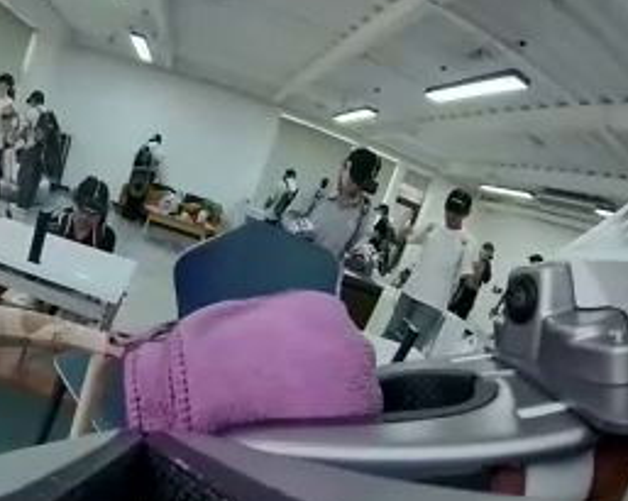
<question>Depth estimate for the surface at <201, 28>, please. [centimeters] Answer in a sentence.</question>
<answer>Relative to the camera, the surface at <201, 28> sits at a depth of 395.2 cm.</answer>
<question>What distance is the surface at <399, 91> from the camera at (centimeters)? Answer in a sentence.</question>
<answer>The surface at <399, 91> is at a depth of 459.2 cm.</answer>
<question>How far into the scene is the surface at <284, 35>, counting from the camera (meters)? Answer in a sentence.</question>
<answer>The depth of the surface at <284, 35> is 3.797 m.</answer>
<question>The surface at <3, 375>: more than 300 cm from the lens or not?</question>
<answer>no</answer>
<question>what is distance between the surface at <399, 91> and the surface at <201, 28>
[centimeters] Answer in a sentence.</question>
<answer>The real-world distance between the surface at <399, 91> and the surface at <201, 28> is approximately 245.5 cm.</answer>
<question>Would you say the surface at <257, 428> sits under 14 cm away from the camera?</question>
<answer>yes</answer>
